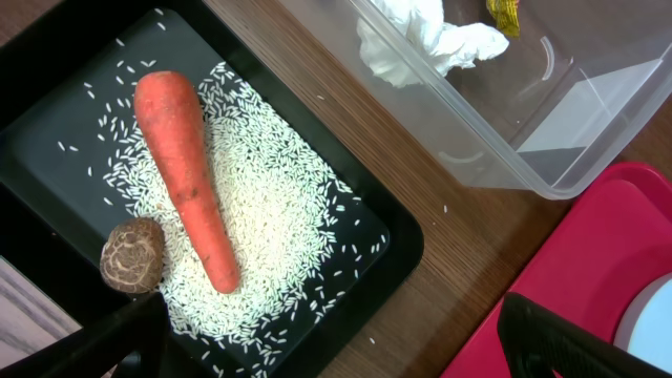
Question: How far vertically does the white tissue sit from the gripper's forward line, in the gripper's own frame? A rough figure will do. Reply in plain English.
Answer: Relative to where the jaws point in the wrist view, the white tissue is 59 mm up.

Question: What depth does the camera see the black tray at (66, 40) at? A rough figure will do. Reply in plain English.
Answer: The black tray has a depth from the camera of 219 mm.

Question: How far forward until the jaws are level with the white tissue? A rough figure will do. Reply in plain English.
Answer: Along the tool axis, the white tissue sits beyond the tool tip by 188 mm.

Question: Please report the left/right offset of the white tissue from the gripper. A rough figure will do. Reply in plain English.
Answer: Lining my fingers up with the white tissue takes a sideways move of 79 mm right.

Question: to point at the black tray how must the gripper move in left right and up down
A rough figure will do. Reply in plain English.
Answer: Aiming the tool tip at the black tray without moving forward requires 175 mm left and 63 mm up.

